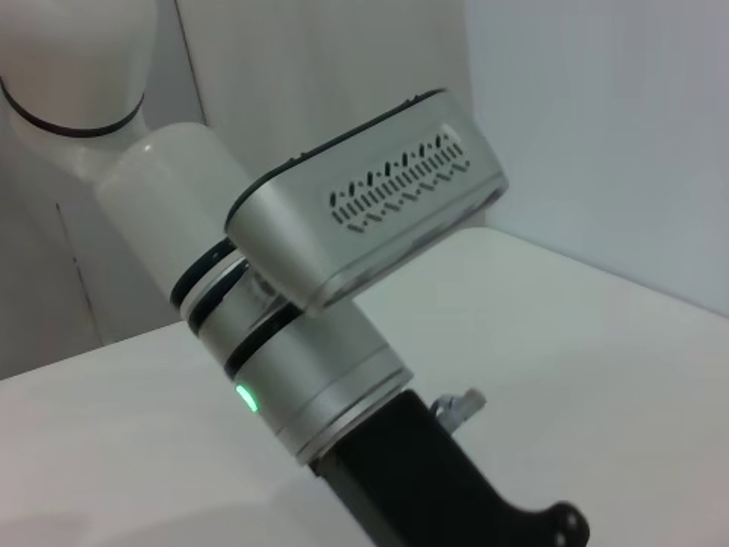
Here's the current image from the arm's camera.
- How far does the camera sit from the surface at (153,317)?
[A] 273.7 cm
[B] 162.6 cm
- B
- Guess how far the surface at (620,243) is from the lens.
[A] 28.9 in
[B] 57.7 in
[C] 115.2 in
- A
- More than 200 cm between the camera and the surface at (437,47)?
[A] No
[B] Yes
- A
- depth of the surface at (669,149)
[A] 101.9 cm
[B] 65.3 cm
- B
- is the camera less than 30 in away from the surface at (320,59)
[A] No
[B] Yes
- A
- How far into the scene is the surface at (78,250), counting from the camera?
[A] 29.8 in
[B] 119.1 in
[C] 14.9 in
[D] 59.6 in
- D
